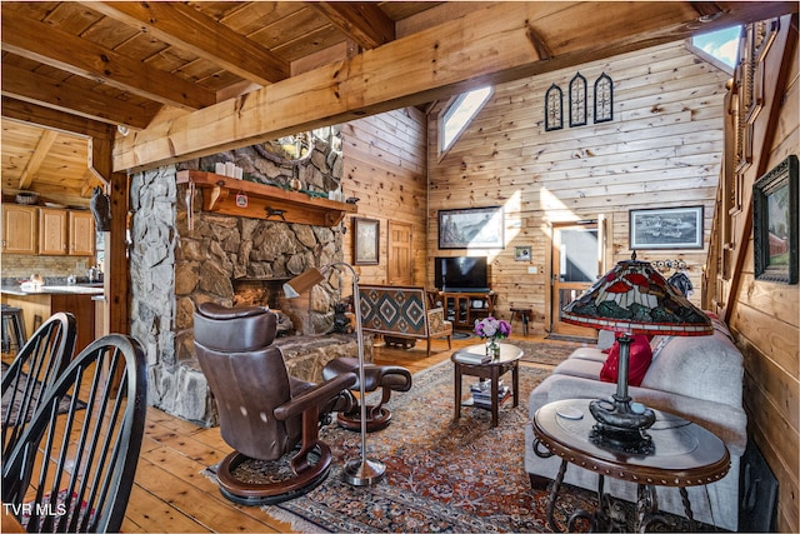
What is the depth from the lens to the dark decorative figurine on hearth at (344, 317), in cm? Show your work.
Opposite edges: (343, 301), (342, 333)
Real size across the view ≈ 37.1 cm
Size in pixels = √((343 − 342)² + (333 − 301)²) = 32 px
Focal length ≈ 410 px
Distance from the camera = focal length × real size / size in pixels = 410 × 37.1 / 32 = 475.3 cm
